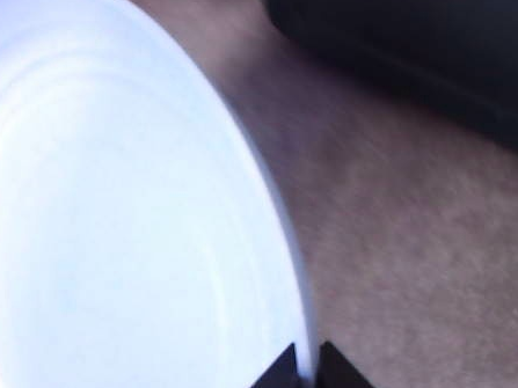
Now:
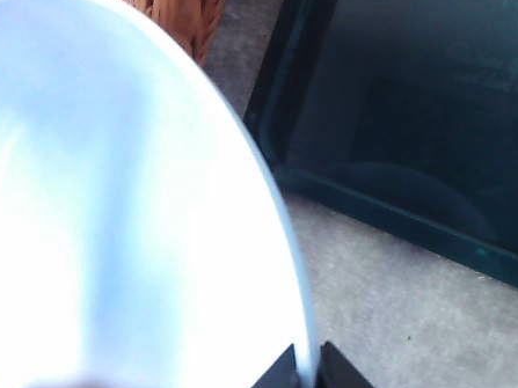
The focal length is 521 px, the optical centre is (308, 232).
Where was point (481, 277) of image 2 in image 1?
[493, 146]
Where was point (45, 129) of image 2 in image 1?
out of view
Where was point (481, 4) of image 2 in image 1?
out of view
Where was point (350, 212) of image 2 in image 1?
[372, 77]
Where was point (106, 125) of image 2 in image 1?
out of view
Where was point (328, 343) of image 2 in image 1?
on the gripper
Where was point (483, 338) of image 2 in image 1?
[485, 203]
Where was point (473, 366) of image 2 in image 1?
[471, 228]
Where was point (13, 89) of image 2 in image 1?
out of view
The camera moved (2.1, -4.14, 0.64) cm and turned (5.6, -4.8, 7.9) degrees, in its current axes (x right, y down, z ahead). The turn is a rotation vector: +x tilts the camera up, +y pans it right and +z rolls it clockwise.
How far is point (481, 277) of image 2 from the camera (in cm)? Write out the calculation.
Match in image 1: (493, 146)
Lens distortion: small
Corrected for the turn = (493, 146) rotated by (-5.6, 4.8, -7.9) degrees = (530, 168)
Disparity in y = 168 - 277 = -109 px
Pixels from centre = 168 - 232 = -64 px
Depth = (focal length * move down - pixels from centre * move ahead) / disparity = (521 * (-4.14) - (-64) * 0.64) / (-109) = (-2156.94 - (-40.96)) / (-109) = -2115.98 / (-109) = 19.4 cm
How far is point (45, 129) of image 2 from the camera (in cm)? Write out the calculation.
Match in image 1: out of view, so can't triangulate
Estimated depth ~ 16.7 cm
